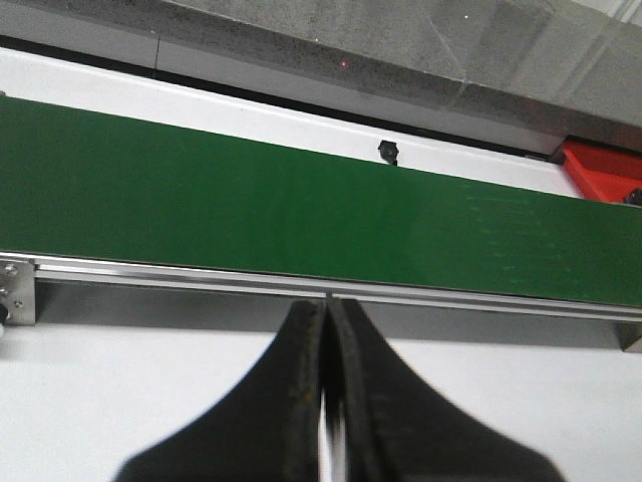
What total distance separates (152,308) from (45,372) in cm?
8.0

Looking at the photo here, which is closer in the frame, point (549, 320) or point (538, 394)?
point (538, 394)

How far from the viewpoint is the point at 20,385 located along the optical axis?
0.31m

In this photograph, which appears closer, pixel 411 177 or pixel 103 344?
pixel 103 344

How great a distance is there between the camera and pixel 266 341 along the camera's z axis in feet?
1.27

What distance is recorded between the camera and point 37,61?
1.741 ft

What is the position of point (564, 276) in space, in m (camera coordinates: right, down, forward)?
(0.218, 0.052, 0.447)

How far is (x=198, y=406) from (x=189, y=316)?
7.1 cm

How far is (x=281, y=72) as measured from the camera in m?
0.60

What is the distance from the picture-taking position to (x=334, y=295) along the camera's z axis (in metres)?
0.37

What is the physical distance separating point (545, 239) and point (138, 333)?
1.226ft

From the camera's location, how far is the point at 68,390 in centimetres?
31.4

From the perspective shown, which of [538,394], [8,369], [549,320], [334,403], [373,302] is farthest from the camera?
[549,320]

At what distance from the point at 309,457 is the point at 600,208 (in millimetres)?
589

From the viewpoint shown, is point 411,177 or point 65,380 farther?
point 411,177

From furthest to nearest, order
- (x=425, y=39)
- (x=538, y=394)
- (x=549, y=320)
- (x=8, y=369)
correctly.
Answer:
1. (x=425, y=39)
2. (x=549, y=320)
3. (x=538, y=394)
4. (x=8, y=369)

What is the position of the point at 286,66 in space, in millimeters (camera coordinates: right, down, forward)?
(-42, -181, 587)

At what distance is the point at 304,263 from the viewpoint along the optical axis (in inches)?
14.08

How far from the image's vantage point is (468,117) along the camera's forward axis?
2.247 feet

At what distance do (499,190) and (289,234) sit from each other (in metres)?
0.26

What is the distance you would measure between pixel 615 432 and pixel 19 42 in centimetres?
70.5

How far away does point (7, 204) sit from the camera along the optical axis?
31.2 centimetres

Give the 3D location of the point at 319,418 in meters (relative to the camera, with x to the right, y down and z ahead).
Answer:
(0.000, 0.032, 0.079)
